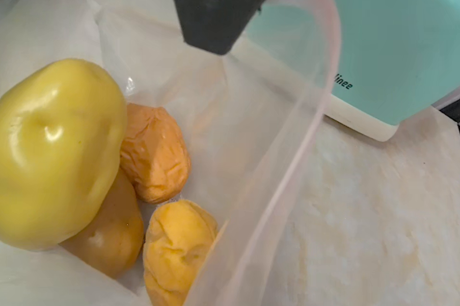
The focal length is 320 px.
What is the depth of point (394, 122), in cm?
43.2
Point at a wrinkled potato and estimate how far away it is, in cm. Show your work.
Position in the image: (154, 154)
Endpoints: (149, 202), (162, 108)
Span in the image = sqrt((162 - 149)^2 + (202 - 108)^2) = 95 px
True span ≈ 7.1 cm
Distance from the camera = focal length * true span / span in the image = 320 * 7.1 / 95 = 23.9 cm
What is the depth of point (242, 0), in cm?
9.1
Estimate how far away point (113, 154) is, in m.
0.179
